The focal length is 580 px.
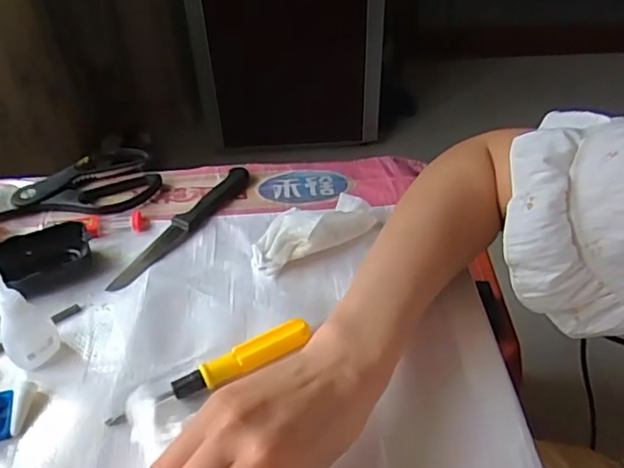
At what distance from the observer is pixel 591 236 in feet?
1.178

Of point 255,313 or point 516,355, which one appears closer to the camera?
point 255,313

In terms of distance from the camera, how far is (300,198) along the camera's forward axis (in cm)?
55.8

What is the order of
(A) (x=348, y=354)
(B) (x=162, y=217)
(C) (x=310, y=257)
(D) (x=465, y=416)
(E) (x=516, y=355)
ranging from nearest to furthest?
(A) (x=348, y=354) → (D) (x=465, y=416) → (C) (x=310, y=257) → (B) (x=162, y=217) → (E) (x=516, y=355)

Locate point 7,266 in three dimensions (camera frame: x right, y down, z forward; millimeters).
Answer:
(-255, 28, 487)

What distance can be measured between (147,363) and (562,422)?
3.370 feet

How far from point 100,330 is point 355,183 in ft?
0.898

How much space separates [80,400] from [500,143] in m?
0.357

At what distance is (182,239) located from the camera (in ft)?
1.678

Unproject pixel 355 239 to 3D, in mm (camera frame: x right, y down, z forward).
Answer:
(37, 5, 503)

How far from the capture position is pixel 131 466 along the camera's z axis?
0.345 meters

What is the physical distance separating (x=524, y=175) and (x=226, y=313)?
0.773 feet

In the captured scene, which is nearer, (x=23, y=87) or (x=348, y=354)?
(x=348, y=354)

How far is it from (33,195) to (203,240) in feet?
0.585

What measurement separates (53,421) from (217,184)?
26.5cm

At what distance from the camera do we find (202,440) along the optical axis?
0.293 metres

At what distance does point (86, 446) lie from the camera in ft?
1.195

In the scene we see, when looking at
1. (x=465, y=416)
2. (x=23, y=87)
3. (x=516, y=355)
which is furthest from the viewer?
(x=23, y=87)

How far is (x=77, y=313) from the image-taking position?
0.448 metres

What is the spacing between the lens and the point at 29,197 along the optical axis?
550 mm

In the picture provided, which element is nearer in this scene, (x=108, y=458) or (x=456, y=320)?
(x=108, y=458)

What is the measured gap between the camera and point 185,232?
20.18 inches

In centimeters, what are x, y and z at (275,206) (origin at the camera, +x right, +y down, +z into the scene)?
(-3.4, -2.6, 54.8)
